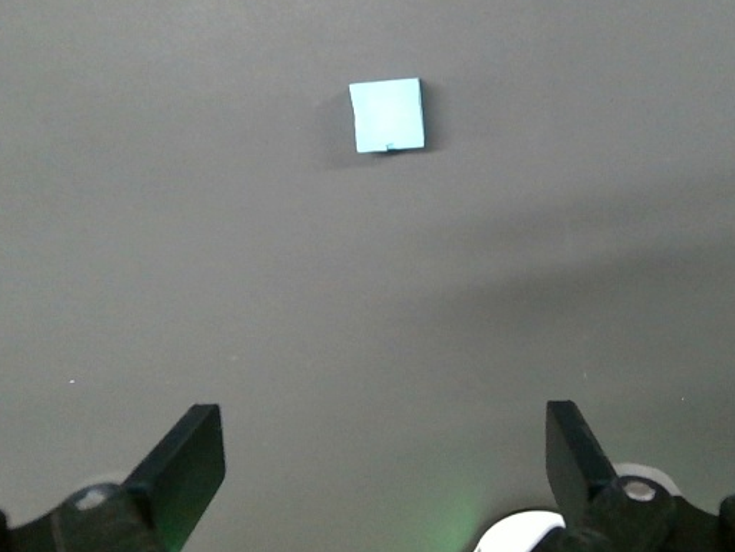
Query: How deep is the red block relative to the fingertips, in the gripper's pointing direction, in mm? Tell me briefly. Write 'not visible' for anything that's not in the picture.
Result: not visible
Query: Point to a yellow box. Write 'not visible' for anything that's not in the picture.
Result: not visible
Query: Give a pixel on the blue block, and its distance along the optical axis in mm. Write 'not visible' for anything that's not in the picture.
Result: <387, 115>, 488 millimeters
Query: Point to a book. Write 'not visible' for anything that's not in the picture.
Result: not visible
